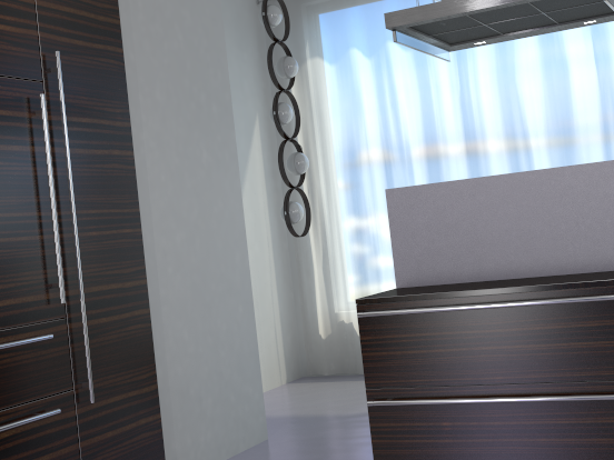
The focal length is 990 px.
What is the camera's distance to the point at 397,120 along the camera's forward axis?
24.7ft

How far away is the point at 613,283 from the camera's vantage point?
11.7 ft

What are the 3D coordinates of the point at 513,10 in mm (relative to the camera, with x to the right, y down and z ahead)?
(932, -992, 4429)

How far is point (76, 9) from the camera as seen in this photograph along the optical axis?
439 cm

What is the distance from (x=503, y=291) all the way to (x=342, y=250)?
4073 millimetres

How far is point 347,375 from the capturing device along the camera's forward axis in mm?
7867

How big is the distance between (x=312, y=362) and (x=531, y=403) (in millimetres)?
4337

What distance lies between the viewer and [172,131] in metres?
5.11

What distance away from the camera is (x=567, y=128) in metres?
6.97

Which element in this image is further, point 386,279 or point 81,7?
point 386,279

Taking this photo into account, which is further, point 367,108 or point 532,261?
point 367,108

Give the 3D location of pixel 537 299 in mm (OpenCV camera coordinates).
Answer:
(857, 257, 3682)

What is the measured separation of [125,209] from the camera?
4574 millimetres

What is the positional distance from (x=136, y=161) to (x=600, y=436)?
2480mm

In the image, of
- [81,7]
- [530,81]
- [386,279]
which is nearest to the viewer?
[81,7]

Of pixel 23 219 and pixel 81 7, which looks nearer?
pixel 23 219

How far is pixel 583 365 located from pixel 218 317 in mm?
2266

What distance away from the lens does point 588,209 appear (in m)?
4.05

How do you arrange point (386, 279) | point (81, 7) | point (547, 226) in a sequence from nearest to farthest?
point (547, 226), point (81, 7), point (386, 279)

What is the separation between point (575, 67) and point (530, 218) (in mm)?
3149

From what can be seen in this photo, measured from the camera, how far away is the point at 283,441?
5569 millimetres

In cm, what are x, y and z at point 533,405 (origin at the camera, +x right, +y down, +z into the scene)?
(84, 65, 371)

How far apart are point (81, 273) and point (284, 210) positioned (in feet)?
8.37
